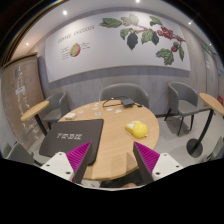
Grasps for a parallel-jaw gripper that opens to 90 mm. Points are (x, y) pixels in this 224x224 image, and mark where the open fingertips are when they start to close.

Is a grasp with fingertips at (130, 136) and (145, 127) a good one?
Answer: Yes

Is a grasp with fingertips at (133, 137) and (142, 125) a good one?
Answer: Yes

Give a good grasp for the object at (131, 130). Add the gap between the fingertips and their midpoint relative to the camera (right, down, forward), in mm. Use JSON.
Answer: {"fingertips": [[129, 136], [149, 130]], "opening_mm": 83, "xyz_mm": [104, 81, 304]}

